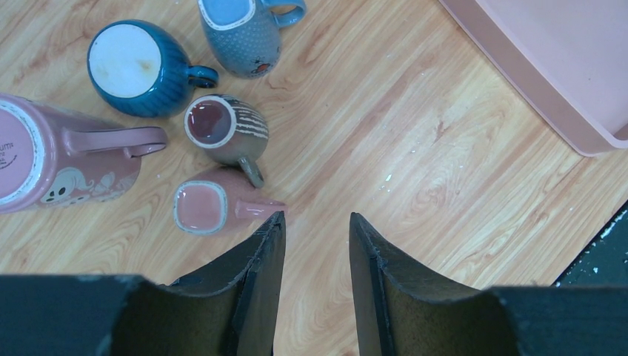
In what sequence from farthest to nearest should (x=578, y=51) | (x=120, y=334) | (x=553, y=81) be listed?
(x=578, y=51)
(x=553, y=81)
(x=120, y=334)

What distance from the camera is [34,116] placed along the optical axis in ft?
0.72

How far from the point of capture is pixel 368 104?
338 mm

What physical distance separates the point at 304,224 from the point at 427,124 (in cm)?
16.8

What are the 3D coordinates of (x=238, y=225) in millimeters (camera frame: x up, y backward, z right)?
(-38, -279, -71)

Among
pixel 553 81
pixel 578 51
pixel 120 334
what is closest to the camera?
pixel 120 334

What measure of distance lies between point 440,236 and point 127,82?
0.34 meters

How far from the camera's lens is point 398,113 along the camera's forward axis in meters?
0.34

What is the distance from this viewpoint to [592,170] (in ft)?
1.12

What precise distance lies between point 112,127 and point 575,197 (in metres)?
0.48

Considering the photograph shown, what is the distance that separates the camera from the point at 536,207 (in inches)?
13.51

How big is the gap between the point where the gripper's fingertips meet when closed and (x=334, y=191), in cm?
19.2

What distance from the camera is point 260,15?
10.19 inches

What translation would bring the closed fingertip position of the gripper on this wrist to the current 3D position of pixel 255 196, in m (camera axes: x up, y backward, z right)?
(0.003, -0.158, -0.061)

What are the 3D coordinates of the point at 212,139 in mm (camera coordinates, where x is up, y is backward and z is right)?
(32, -251, -85)

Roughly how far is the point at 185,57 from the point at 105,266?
23.5 cm

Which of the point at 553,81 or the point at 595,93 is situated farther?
the point at 595,93

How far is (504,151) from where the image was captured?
0.34 m

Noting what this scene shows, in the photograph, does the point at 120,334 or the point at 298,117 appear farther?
the point at 298,117

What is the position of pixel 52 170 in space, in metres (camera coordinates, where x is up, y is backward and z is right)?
(0.008, -0.225, -0.190)

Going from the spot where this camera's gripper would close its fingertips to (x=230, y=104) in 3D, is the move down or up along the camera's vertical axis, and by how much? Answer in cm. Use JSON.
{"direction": "up", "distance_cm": 7.7}

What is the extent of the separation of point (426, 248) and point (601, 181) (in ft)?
0.67

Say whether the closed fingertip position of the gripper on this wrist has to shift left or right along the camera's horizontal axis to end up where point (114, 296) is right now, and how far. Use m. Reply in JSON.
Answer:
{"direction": "left", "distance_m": 0.020}

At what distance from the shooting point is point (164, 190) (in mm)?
337

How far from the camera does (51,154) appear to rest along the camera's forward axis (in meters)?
0.22

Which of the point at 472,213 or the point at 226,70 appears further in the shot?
the point at 472,213

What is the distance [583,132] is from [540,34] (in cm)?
10.9
